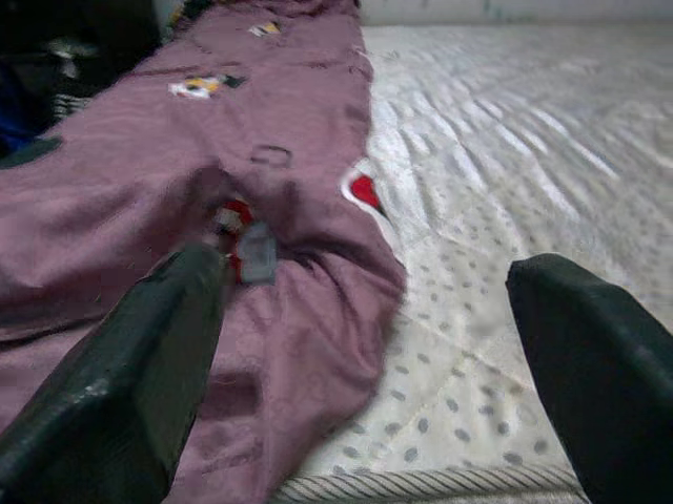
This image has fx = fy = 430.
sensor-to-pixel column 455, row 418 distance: 23.0 cm.
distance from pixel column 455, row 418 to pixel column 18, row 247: 24.5 cm.
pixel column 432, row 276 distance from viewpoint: 32.7 cm.
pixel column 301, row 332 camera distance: 22.2 cm.
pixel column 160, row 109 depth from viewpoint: 60.5 cm.
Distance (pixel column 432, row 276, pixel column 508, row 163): 24.2 cm.
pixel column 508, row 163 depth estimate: 49.5 cm.
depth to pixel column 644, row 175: 46.2 cm.
